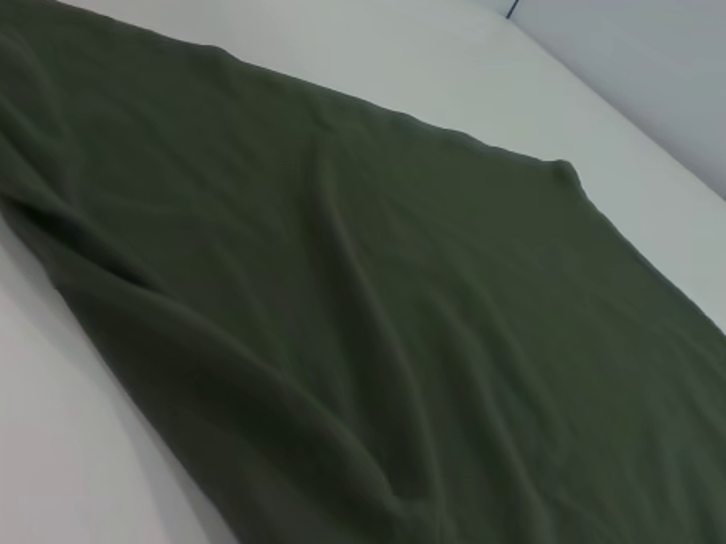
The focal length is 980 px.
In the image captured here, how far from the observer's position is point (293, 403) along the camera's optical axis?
0.311 m

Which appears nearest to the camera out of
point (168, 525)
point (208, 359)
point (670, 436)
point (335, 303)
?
point (168, 525)

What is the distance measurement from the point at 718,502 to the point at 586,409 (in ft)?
0.234

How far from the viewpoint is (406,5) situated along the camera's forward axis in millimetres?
1036

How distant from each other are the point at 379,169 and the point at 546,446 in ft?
0.752

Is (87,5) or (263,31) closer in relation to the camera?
(87,5)

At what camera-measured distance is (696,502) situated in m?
0.442

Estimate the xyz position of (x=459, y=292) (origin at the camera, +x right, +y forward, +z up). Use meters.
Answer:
(0.050, 0.505, -0.010)

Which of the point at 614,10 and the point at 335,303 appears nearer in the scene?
the point at 335,303

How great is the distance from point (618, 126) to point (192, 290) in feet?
2.623

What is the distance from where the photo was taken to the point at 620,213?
79.3 cm

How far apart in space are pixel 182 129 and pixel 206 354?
0.696 ft

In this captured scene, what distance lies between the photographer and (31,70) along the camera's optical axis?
1.494ft

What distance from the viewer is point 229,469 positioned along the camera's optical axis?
0.302 meters

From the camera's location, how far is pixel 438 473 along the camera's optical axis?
35.2cm

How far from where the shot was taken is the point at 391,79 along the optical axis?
78.0cm

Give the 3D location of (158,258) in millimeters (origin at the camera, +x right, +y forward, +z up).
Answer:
(-81, 392, 5)
